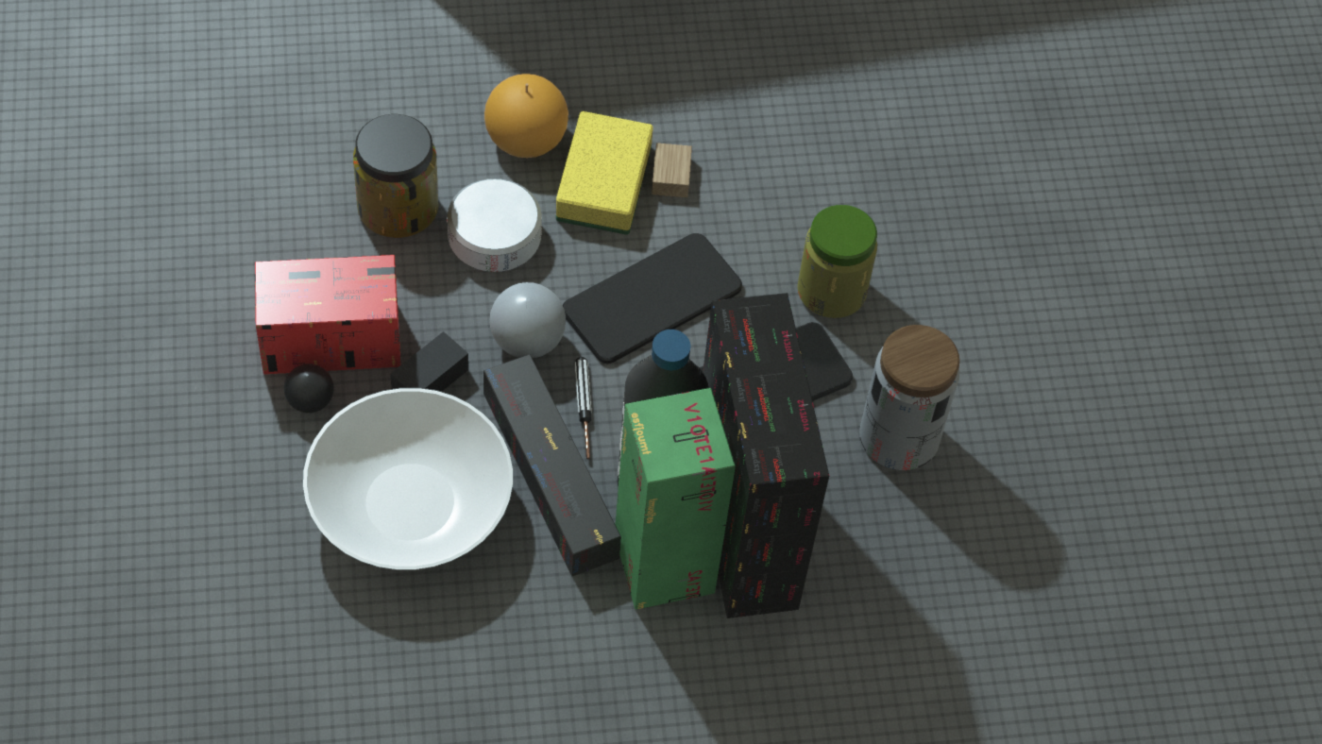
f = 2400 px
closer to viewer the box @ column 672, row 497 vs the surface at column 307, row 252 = box @ column 672, row 497
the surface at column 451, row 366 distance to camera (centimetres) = 208
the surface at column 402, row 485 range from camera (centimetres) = 204
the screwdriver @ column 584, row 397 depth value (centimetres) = 209
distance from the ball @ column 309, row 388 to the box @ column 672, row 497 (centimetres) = 38
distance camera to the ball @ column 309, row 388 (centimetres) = 205
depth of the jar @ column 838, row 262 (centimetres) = 209
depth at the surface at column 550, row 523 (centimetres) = 202
